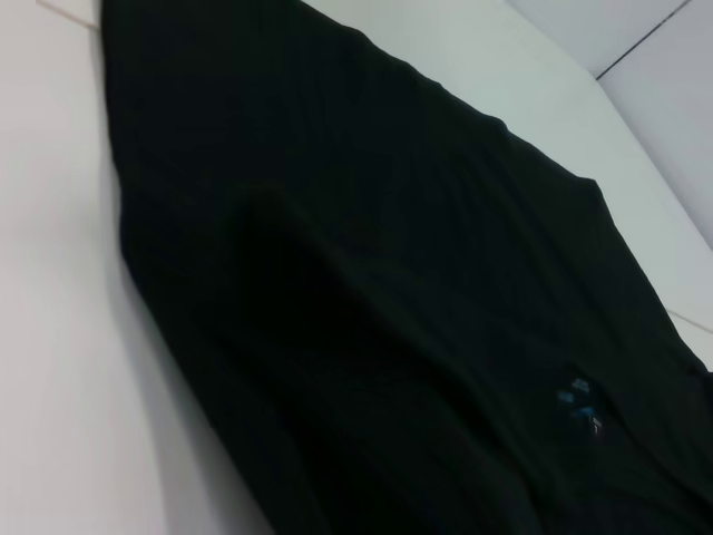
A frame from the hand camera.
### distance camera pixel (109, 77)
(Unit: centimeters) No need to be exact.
~28 cm.

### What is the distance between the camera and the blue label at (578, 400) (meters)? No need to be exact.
~0.38 m.

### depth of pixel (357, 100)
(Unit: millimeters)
~416 mm.

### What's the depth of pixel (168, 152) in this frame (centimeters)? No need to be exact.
~27 cm.

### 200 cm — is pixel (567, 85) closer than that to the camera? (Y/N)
Y.

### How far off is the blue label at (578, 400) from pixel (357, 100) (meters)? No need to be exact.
~0.22 m.

